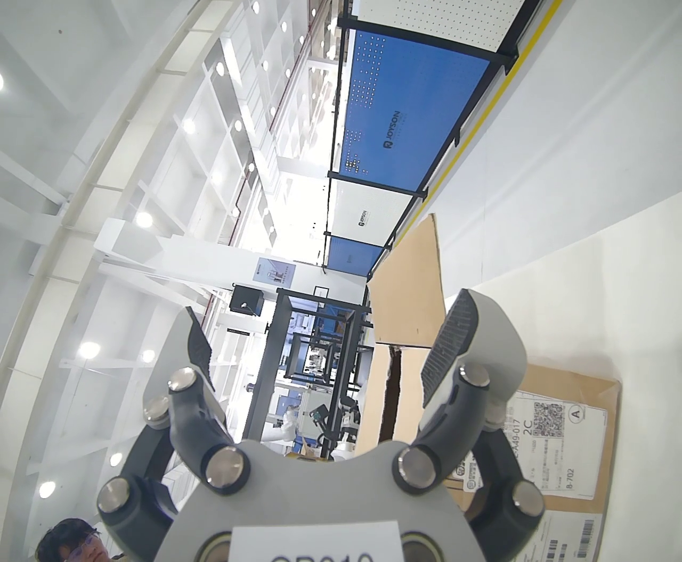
Could you estimate how far the point at (529, 81) is from the camera?
Answer: approximately 1.37 metres
Depth check: which is nearer the camera, the point at (594, 330) or the point at (567, 169)?
Answer: the point at (594, 330)
Okay, the point at (602, 131) versus the point at (412, 58): which one's closer to the camera?
Answer: the point at (602, 131)
In this picture, how far from the camera is the point at (534, 106)?
Answer: approximately 1.31 metres
distance camera the point at (404, 55)
Answer: approximately 1.73 metres
